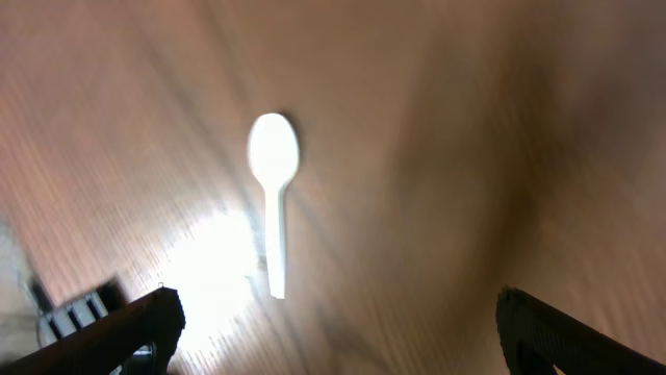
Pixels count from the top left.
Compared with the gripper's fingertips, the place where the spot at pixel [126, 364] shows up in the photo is lower.
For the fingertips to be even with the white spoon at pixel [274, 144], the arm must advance 0.222 meters.
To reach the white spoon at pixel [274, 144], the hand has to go left.
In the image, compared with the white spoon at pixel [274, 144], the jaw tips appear lower.
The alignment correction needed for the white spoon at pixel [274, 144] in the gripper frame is 0.056 meters left and 0.027 meters down.
